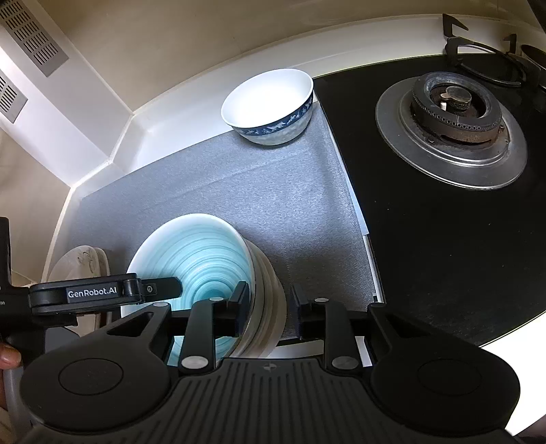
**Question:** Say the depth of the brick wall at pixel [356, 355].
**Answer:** Not in frame.

**Question:** The spot at [284, 101] and the spot at [253, 235]: distance?
**Answer:** 18.4 cm.

**Question:** Find a stove and give the pixel.
**Answer:** [450, 112]

